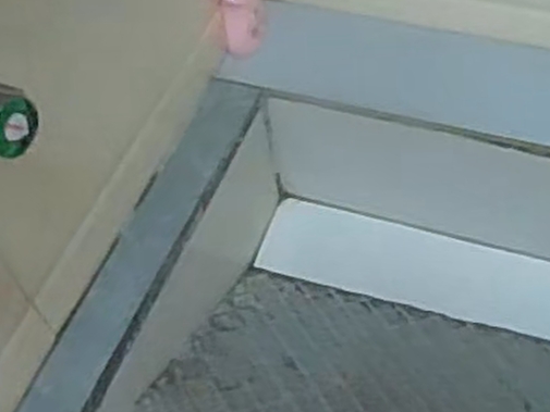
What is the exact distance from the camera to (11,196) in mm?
562

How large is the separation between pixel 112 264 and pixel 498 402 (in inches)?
13.64

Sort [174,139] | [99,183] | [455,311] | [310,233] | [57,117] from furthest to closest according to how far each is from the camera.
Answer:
[310,233] > [455,311] > [174,139] > [99,183] > [57,117]

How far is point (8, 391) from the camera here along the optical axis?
0.627 m

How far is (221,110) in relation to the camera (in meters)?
0.778

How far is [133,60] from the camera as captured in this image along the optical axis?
0.680m

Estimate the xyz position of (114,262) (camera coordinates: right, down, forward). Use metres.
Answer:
(-0.127, 0.045, 0.711)

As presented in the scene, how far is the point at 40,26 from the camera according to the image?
1.834 ft

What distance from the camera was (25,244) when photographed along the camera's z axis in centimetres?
59.9

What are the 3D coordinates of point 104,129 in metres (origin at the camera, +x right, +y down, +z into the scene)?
(-0.128, -0.059, 0.663)

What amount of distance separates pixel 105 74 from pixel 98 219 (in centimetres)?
11.6

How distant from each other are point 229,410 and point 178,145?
235mm

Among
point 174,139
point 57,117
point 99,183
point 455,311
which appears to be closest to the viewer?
point 57,117

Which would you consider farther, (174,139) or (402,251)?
(402,251)

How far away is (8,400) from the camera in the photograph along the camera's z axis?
62.8 cm

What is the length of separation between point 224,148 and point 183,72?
76 millimetres

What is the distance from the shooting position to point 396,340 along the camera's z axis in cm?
80.5

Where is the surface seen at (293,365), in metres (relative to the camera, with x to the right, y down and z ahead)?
(0.018, 0.143, 0.768)

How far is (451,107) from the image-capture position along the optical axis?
2.909 ft

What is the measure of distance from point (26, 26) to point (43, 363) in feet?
0.832

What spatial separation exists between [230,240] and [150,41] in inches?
10.52

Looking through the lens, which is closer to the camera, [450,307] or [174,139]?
[174,139]
